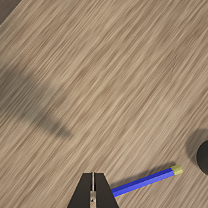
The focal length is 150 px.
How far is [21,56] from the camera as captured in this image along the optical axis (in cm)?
16.4

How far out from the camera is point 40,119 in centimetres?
15.8

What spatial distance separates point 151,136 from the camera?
168 millimetres

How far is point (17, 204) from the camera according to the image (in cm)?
14.7

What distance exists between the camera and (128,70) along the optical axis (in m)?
0.173

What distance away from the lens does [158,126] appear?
0.556ft

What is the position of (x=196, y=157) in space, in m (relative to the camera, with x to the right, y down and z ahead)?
(0.098, 0.058, 0.169)

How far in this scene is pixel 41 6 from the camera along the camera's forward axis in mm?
172

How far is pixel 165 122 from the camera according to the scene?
171 mm

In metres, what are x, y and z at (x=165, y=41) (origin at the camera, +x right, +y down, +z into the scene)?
(0.069, -0.071, 0.181)

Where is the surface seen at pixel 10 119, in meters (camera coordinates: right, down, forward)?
(-0.104, 0.018, 0.155)

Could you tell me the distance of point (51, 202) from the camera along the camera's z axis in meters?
0.150
